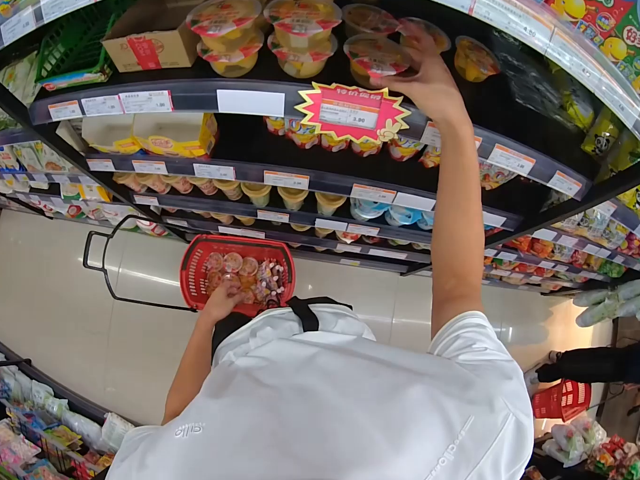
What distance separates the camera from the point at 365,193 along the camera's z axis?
61.1 centimetres

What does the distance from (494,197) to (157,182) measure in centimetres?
90.5

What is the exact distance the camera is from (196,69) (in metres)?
0.354

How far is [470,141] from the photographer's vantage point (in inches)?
12.28

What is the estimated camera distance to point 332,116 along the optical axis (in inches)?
14.67

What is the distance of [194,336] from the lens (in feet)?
1.717

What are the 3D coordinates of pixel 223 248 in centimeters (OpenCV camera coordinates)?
(-41.1, 3.7, 120.0)

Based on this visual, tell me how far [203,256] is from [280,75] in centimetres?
102.3

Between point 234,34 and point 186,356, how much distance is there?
0.550 metres

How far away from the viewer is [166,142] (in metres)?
0.486

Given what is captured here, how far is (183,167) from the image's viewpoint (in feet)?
1.891

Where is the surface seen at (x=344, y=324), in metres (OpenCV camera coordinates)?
(0.045, 0.150, 0.501)

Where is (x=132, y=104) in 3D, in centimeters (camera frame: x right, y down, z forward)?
(-28.3, -21.4, 34.2)

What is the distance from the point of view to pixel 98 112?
344mm

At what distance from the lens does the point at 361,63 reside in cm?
30.6

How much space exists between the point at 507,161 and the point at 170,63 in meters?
0.551

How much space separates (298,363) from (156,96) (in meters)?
0.426

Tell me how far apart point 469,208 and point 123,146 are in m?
0.669
